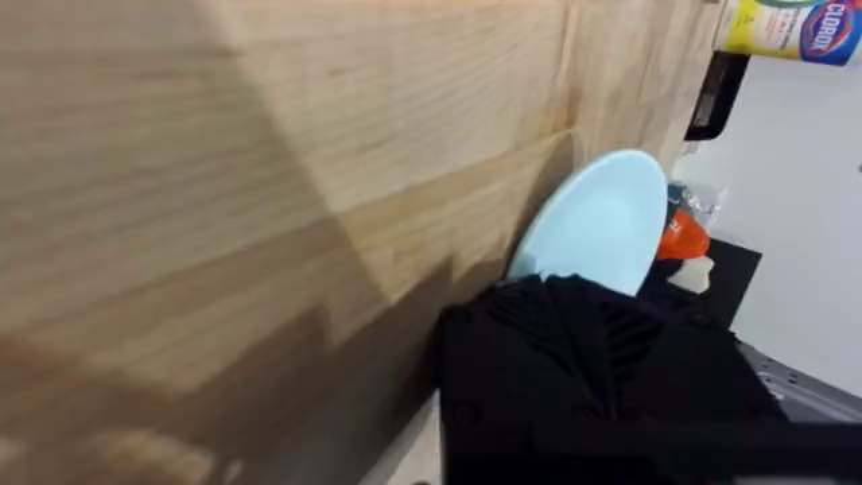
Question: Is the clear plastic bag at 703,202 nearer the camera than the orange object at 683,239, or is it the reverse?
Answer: orange object

